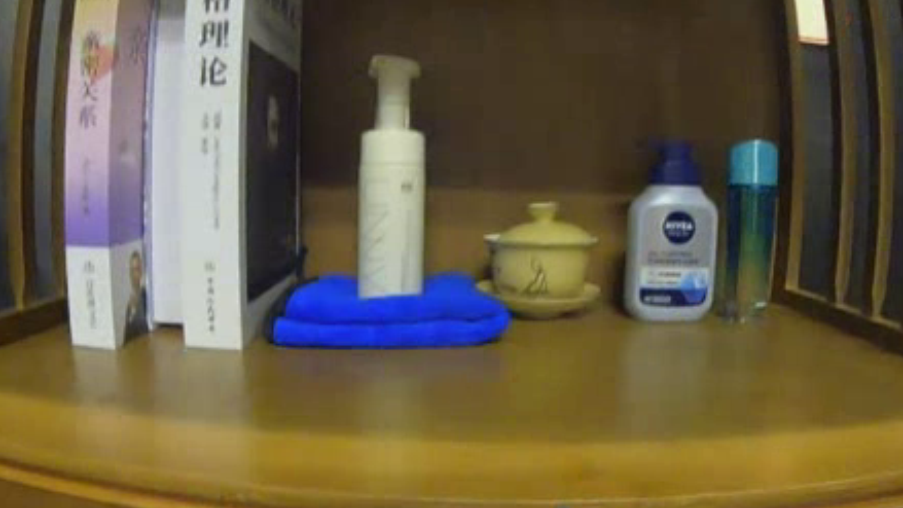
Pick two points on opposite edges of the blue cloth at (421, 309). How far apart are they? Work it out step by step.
True size ≈ 12.4 cm
Edge pixels: (284, 309), (504, 309)
Size in the image = 504 - 284 = 220 px
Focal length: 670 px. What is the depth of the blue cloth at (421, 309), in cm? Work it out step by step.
Depth = focal length · true size / size in the image = 670 · 12.4 / 220 = 37.8 cm
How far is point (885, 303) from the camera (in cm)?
35.1
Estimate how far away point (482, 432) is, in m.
0.25
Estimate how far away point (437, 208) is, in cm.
53.0
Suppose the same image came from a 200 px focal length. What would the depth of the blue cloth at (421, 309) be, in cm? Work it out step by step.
Depth = focal length · true size / size in the image = 200 · 12.4 / 220 = 11.3 cm
